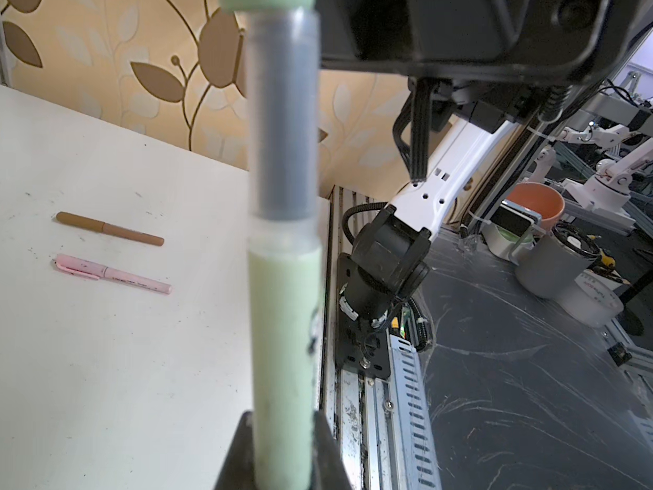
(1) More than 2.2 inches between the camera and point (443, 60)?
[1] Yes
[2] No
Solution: [1] Yes
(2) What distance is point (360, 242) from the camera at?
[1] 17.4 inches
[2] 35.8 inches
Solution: [1] 17.4 inches
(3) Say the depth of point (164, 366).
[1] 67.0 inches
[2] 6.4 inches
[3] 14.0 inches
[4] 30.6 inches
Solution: [3] 14.0 inches
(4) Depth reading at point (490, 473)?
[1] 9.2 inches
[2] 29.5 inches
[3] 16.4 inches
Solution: [3] 16.4 inches
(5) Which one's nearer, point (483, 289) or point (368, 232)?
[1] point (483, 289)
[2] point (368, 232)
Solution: [2] point (368, 232)
